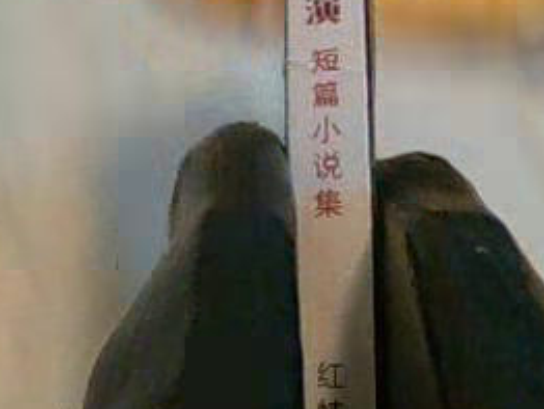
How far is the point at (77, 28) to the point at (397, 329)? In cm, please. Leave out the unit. 21.9
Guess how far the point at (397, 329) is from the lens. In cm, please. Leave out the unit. 7.5
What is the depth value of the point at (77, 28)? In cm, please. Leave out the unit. 27.0
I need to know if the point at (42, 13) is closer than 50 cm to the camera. yes
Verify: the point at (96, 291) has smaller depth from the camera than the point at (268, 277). no
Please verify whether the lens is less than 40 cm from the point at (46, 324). yes
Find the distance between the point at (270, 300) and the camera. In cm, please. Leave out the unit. 6.8
